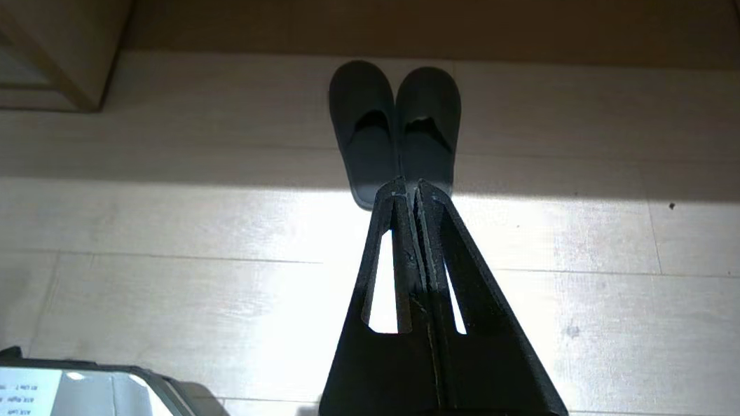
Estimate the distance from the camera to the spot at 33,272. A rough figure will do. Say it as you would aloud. Sixty-nine centimetres.
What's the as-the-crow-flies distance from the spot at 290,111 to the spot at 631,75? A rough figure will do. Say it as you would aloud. Sixty-one centimetres.
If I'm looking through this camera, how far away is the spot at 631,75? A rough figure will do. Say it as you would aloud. Eighty centimetres.
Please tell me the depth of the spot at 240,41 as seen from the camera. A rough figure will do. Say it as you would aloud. Eighty-four centimetres.
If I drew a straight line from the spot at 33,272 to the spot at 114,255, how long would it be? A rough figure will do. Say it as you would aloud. Twelve centimetres.
